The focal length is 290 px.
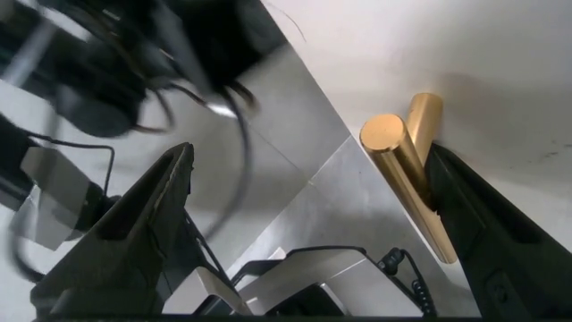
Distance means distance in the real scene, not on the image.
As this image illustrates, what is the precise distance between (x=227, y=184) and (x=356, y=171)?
1.221ft

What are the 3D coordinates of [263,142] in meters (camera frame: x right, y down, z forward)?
(-0.056, -0.044, 0.720)

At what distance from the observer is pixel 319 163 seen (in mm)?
867

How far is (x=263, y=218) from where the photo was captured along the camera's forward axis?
0.896 metres

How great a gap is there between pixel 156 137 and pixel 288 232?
1.602 feet

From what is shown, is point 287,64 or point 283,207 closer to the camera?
point 287,64

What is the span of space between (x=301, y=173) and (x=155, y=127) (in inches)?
16.87

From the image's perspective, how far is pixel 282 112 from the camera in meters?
0.697

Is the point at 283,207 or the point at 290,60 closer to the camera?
the point at 290,60

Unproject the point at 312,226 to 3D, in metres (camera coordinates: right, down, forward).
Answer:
(0.077, 0.194, 0.857)

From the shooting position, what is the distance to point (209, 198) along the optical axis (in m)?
0.745

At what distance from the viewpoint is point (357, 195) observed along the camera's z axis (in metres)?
0.821

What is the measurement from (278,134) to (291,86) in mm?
125

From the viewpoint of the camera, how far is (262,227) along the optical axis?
3.013 feet

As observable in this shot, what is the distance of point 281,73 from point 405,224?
47.5cm

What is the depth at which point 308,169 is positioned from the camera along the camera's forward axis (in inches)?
33.91

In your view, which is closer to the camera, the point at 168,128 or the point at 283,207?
the point at 168,128

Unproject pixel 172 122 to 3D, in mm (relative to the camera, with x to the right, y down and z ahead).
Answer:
(-229, -77, 584)

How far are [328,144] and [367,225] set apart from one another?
0.809ft

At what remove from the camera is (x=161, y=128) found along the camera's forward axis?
0.580m

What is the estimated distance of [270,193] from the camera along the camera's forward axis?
2.763 feet
